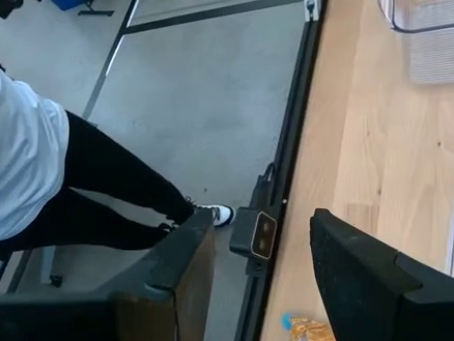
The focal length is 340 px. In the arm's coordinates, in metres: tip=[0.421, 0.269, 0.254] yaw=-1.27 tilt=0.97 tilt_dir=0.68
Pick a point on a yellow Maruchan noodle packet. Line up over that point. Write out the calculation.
Yellow Maruchan noodle packet: pixel (312, 336)
Where the gripper would land: (382, 314)
Gap right in the image ≈ -0.058 m
Gap up in the image ≈ -0.019 m
Image right, in the arm's axes = (cos(yaw), sin(yaw)) = (cos(-1.27), sin(-1.27)) = (0.296, -0.955)
Image up, in the arm's axes = (-sin(yaw), cos(yaw)) = (0.955, 0.296)
Move = gap right * image right + gap up * image up = -0.058 * (0.296, -0.955) + (-0.019) * (0.955, 0.296) = (-0.035, 0.050) m
New position = tip + move = (0.421, 0.269) + (-0.035, 0.050) = (0.386, 0.319) m
Length of the move = sqrt((-0.035)^2 + 0.050^2) = 0.061 m
Lined up to begin with (within 0.02 m)? 0.061 >= 0.02, so no
